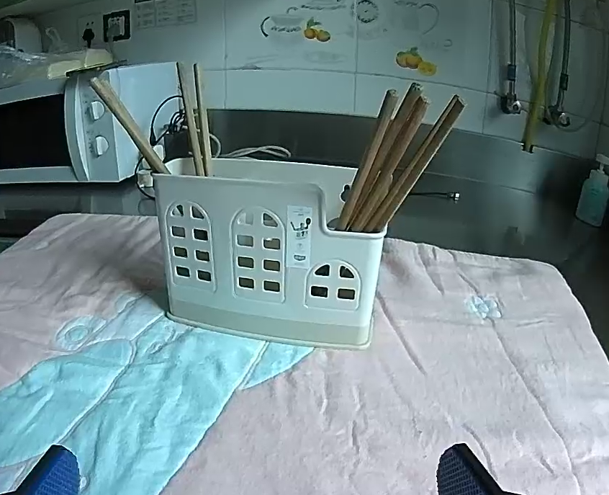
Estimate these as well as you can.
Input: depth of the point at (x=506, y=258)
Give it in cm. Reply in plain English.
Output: 58.4 cm from the camera.
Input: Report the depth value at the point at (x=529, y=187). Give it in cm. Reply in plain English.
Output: Close to 104.5 cm.
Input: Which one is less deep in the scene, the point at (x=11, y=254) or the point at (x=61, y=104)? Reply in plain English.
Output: I'd say the point at (x=11, y=254).
